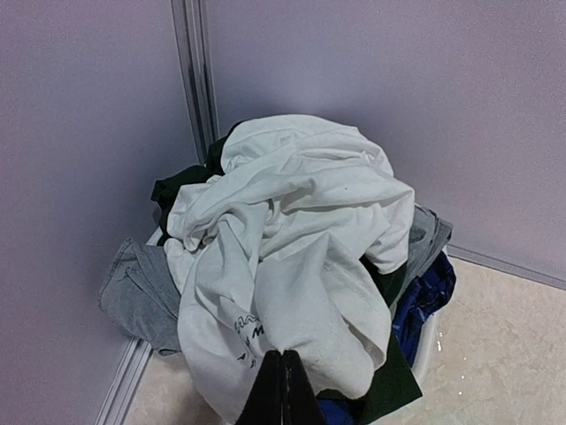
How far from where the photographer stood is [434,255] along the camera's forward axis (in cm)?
30.4

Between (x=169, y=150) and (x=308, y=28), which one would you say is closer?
(x=308, y=28)

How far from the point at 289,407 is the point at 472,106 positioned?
37.6cm

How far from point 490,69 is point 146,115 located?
0.410 metres

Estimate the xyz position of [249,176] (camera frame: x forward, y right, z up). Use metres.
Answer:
(0.283, -0.029, 0.029)

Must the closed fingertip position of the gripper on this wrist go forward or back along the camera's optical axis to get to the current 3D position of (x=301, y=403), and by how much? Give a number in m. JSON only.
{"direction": "back", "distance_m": 0.031}

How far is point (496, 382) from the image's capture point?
14.24 inches

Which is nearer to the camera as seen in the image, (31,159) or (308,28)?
(31,159)

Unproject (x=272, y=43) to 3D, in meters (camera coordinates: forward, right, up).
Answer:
(0.331, -0.010, 0.200)

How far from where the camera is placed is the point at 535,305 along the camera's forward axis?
1.439 ft

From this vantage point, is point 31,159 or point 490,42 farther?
point 490,42

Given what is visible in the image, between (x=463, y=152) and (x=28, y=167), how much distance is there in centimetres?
49.1

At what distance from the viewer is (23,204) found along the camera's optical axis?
0.612 feet

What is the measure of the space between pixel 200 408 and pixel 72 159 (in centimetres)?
35.3

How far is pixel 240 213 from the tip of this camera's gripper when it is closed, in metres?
0.158

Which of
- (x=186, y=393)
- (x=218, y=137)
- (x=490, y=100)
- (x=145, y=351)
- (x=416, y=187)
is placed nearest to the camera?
(x=490, y=100)

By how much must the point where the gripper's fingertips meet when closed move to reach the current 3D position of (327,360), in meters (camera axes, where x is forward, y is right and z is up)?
(0.008, 0.017, -0.004)

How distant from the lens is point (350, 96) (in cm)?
35.8

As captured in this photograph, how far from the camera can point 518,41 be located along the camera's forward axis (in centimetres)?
21.6

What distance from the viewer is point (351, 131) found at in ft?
1.086

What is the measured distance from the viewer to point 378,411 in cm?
19.9

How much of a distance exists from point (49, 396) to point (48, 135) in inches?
11.55

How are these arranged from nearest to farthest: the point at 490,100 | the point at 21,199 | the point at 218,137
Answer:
the point at 21,199 → the point at 490,100 → the point at 218,137

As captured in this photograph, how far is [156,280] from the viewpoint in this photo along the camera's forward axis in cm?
28.0

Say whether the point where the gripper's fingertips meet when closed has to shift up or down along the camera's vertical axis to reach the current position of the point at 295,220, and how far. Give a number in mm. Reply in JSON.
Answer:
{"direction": "up", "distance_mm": 42}

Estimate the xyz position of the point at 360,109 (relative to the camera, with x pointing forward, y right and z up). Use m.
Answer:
(0.368, 0.103, 0.128)

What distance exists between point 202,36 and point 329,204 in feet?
0.934
